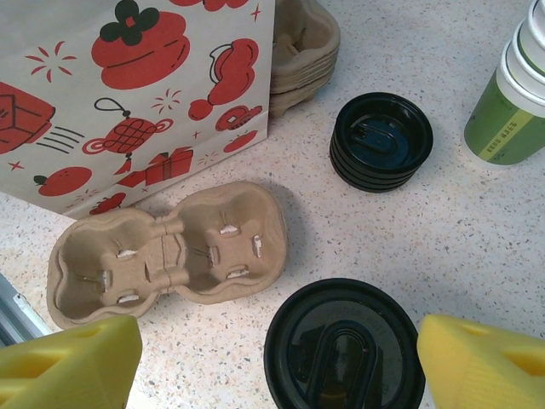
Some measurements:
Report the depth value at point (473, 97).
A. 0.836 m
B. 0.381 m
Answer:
B.
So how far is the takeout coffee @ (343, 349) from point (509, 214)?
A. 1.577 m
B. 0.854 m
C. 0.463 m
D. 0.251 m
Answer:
D.
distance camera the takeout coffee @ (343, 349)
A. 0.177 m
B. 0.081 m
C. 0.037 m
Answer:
A.
